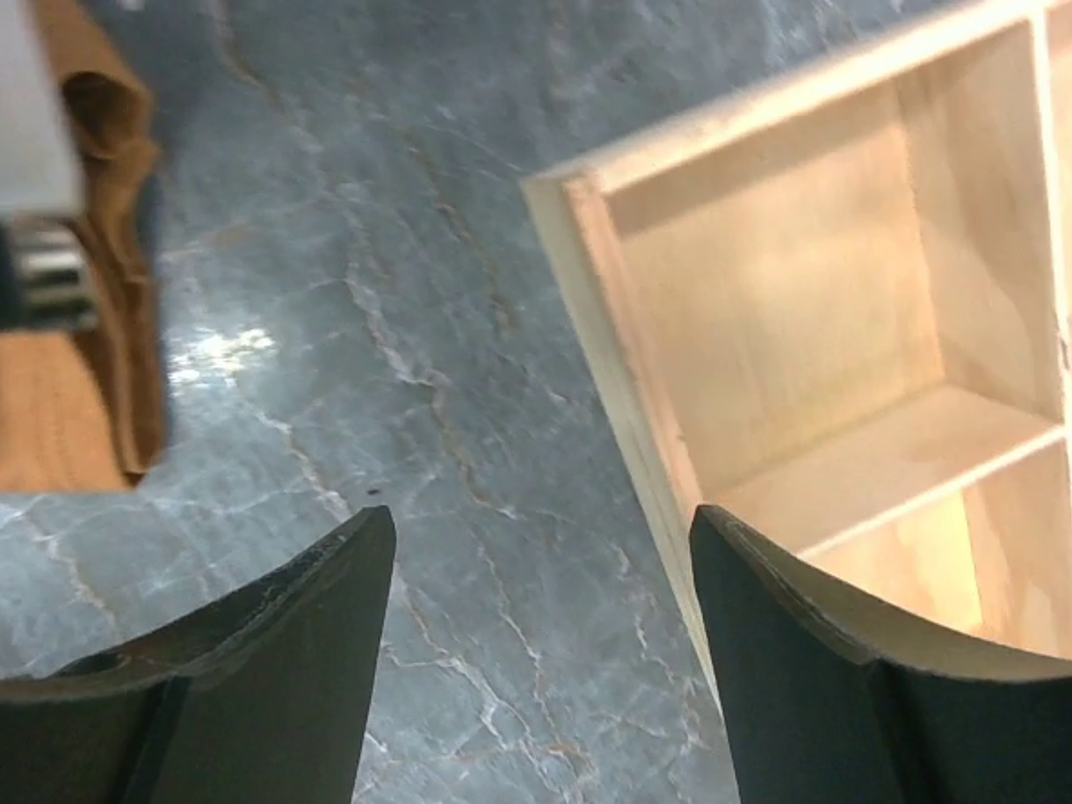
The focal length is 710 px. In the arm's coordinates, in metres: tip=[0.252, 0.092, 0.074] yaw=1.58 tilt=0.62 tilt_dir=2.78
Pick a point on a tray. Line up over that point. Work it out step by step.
Tray: at (611, 308)
Going straight down, the gripper lands at: (500, 446)
Error right in the image ≈ 0.016 m
Error up in the image ≈ 0.045 m
Image right, in the arm's axes = (cos(yaw), sin(yaw)) = (cos(1.58), sin(1.58)) = (-0.009, 1.000)
Image up, in the arm's axes = (-sin(yaw), cos(yaw)) = (-1.000, -0.009)
Move = error right × image right + error up × image up = 0.016 × (-0.009, 1.000) + 0.045 × (-1.000, -0.009) = (-0.045, 0.016) m
Target = tip + move = (0.252, 0.092) + (-0.045, 0.016) = (0.207, 0.108) m
Distance to move = √((-0.045)² + 0.016²) = 0.048 m
Lined up to begin with (within 0.02 m)? 0.048 ≥ 0.02, so no
